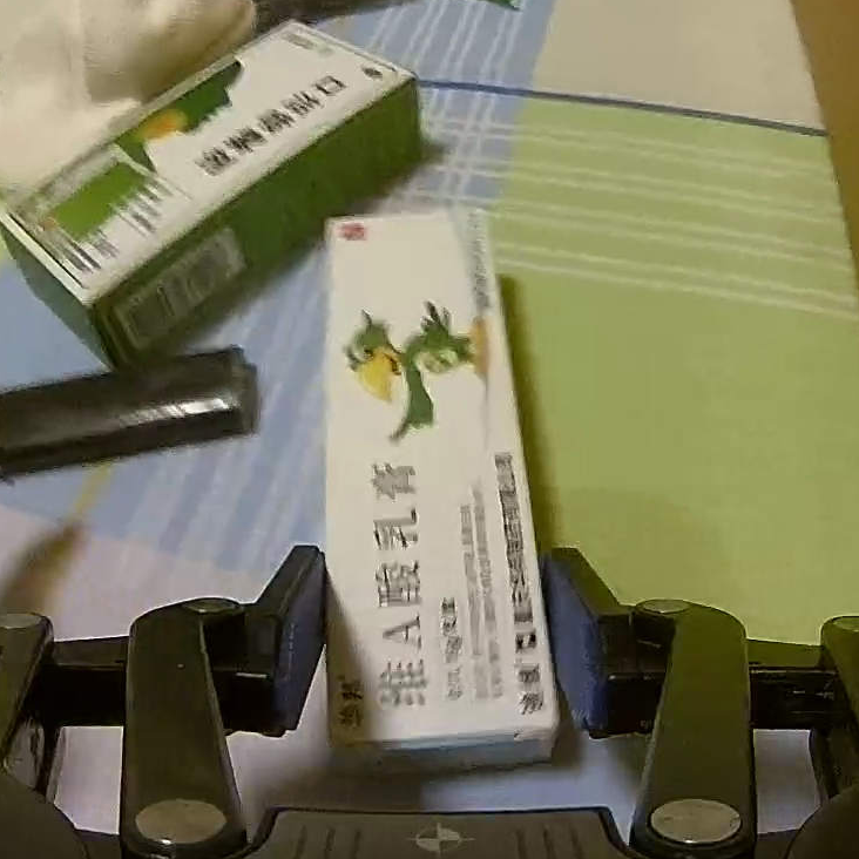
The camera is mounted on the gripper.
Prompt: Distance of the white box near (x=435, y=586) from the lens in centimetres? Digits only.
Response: 13.5

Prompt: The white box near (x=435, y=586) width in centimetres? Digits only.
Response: 3.3

